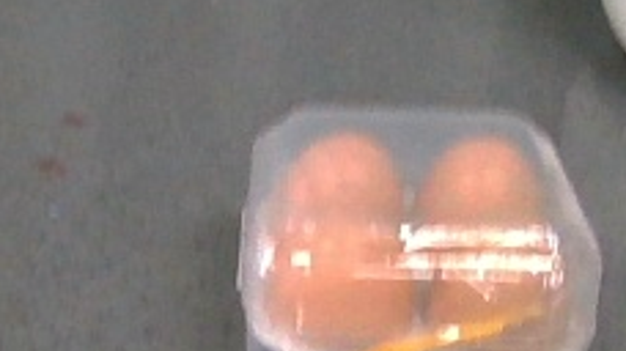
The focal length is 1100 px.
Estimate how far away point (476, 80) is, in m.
0.574
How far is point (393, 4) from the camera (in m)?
0.680
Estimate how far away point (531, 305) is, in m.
0.297
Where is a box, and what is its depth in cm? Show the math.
Location: (418, 253)
Edges: (239, 271), (596, 285)
Size in the image = √((596 − 239)² + (285 − 271)²) = 357 px
Physical size ≈ 10.0 cm
Depth = focal length × physical size / size in the image = 1100 × 10.0 / 357 = 30.8 cm
